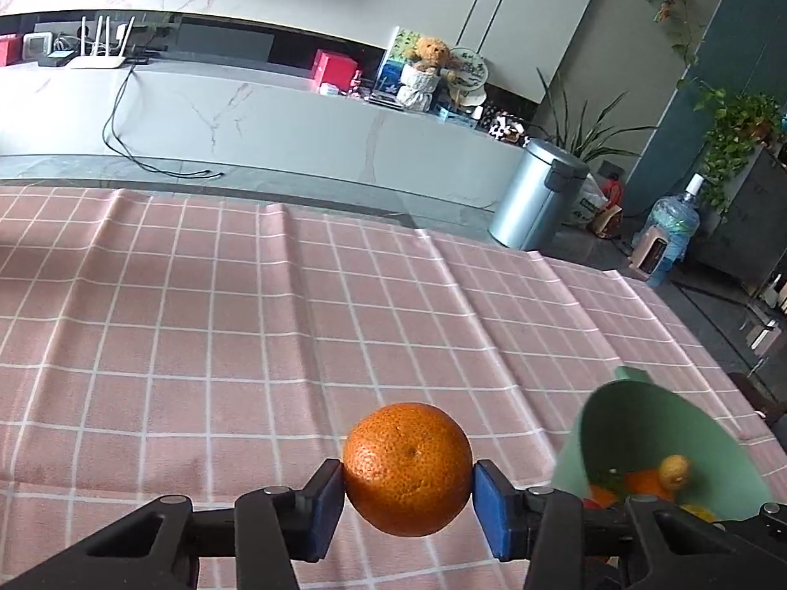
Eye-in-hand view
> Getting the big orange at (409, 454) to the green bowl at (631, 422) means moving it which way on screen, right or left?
right
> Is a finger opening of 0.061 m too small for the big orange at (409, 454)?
no
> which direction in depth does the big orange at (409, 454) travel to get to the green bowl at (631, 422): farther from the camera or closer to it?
farther
